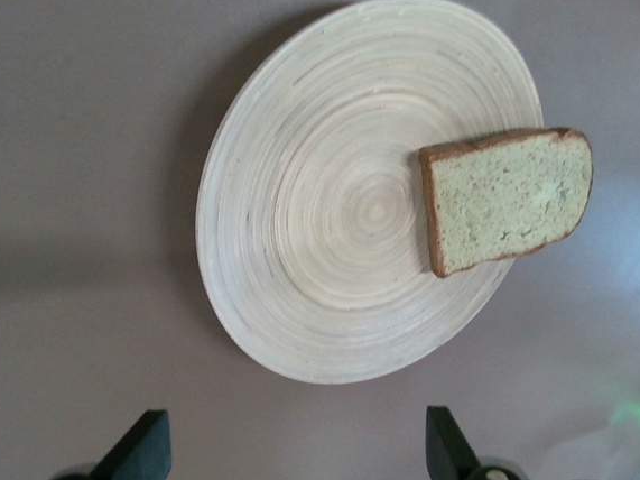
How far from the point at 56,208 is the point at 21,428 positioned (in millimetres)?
166

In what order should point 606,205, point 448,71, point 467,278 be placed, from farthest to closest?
point 606,205 → point 467,278 → point 448,71

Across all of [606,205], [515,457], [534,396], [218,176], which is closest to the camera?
[218,176]

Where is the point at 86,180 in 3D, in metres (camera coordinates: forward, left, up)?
(0.264, 0.140, 0.036)

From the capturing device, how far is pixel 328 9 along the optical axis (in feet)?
0.959

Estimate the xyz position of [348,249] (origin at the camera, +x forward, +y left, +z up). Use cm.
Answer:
(35.4, -2.3, -0.8)

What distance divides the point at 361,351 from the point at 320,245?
0.364ft

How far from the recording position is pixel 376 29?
0.889 ft

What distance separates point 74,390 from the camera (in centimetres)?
30.9

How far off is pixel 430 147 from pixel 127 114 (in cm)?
21.8

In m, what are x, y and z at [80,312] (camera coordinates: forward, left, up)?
(0.291, 0.161, -0.049)

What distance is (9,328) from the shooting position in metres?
0.275

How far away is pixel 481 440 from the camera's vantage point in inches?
23.10

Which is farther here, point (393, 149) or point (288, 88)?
point (393, 149)

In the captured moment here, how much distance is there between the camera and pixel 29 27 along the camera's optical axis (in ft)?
0.743

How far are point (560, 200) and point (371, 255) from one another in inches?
6.69

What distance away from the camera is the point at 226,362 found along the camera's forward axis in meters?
0.360

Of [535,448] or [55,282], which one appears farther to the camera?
[535,448]

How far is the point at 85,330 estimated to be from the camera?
0.297 metres

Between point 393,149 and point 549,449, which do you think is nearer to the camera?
point 393,149

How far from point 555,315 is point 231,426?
420 mm

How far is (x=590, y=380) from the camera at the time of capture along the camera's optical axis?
665mm

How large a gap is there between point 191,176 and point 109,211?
55 millimetres
